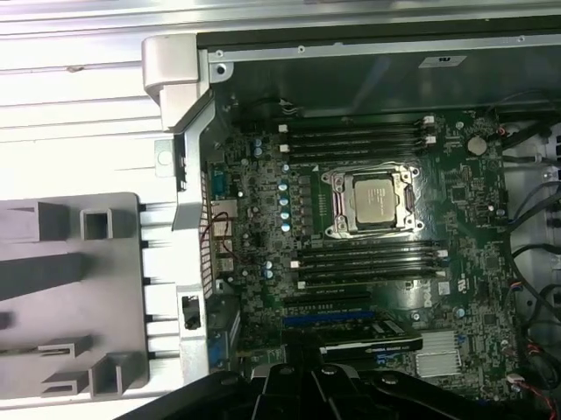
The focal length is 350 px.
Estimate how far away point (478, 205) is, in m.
0.361
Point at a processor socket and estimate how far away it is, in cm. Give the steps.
Location: (372, 196)
Edge pixels: (333, 204), (413, 197)
Span in pixels = sqrt((413 - 333)^2 + (204 - 197)^2) = 80 px
True span ≈ 8.3 cm
Distance = focal length * true span / span in pixels = 350 * 8.3 / 80 = 36.3 cm
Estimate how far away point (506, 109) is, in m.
0.365
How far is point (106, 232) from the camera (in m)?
0.357
